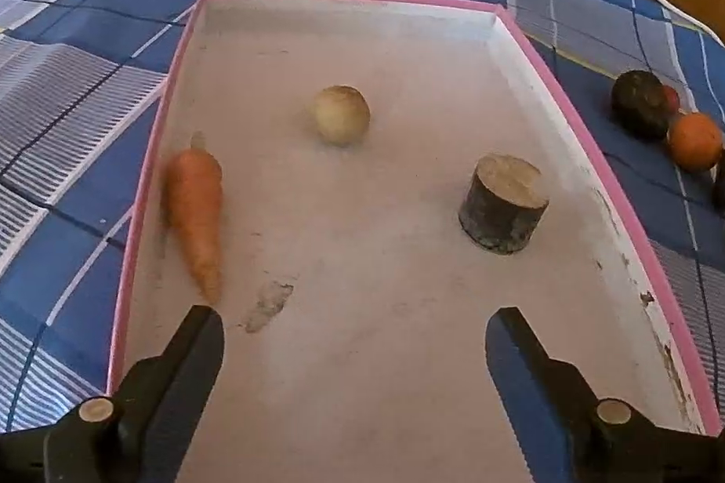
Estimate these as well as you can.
### Hauling the pale round fruit @ <341, 110> over to the carrot, which side of the pale round fruit @ <341, 110> is the trailing side, left or right?
right

### In the camera's image, would moving the pale round fruit @ <341, 110> straight to the left head it toward the carrot?
yes

